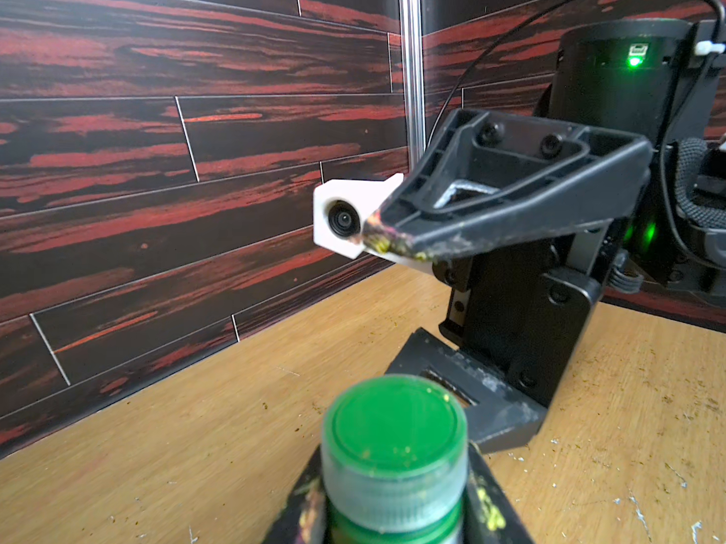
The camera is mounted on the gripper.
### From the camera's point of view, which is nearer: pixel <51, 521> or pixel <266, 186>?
Pixel <51, 521>.

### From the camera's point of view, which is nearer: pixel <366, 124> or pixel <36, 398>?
Pixel <36, 398>.

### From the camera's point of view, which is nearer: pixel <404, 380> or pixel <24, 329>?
Pixel <404, 380>.

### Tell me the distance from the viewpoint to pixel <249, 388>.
498 millimetres.

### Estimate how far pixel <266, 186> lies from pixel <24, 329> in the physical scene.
354 millimetres.

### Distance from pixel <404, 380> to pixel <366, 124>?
714 millimetres.

